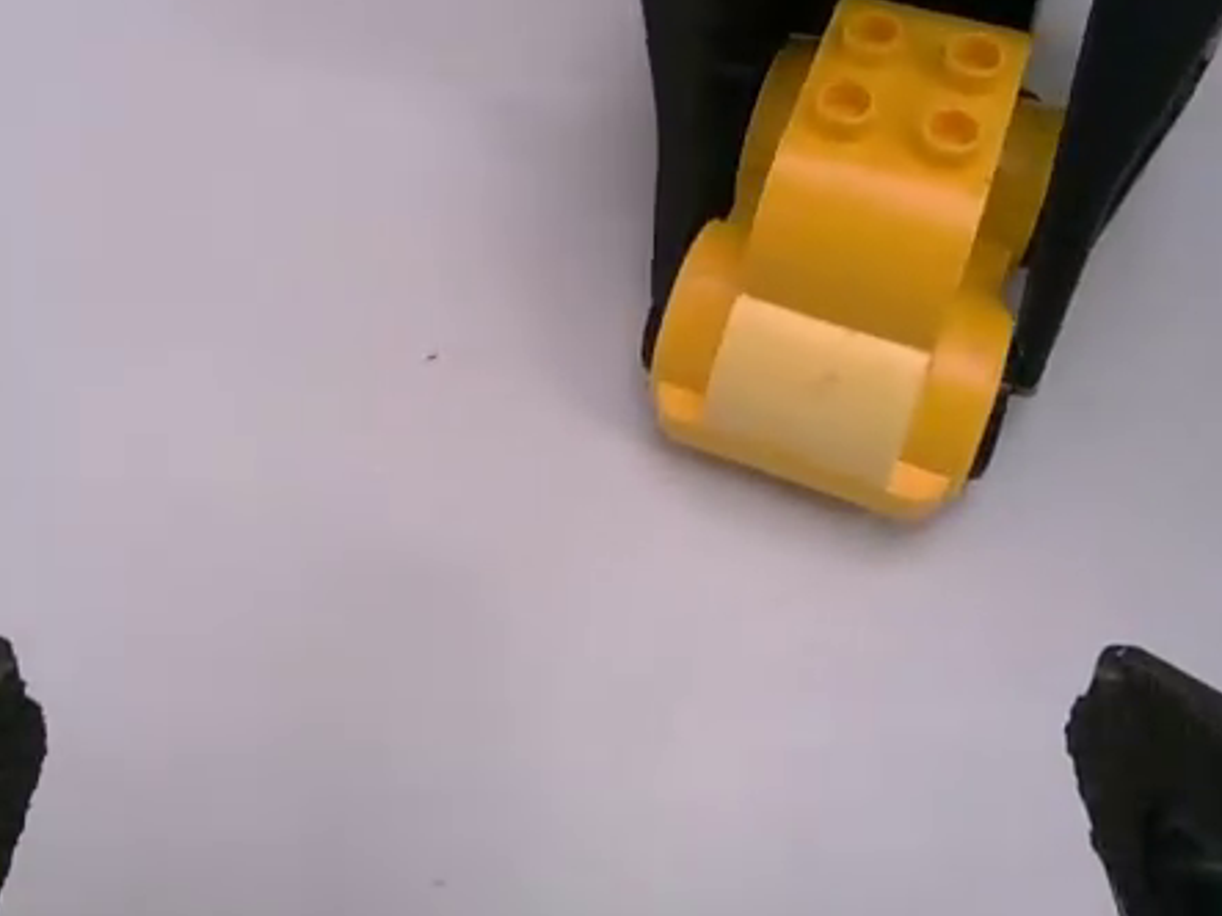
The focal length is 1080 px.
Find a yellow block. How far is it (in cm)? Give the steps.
Position in the image: (837, 329)
Edge pixels: (787, 479), (950, 16)
Size in pixels = √((950 − 787)² + (479 − 16)²) = 491 px
Physical size ≈ 8.0 cm
Depth = focal length × physical size ÷ size in pixels = 1080 × 8.0 ÷ 491 = 17.6 cm
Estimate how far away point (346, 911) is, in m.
0.166
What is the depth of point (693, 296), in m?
0.184
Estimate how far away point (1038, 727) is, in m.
0.172
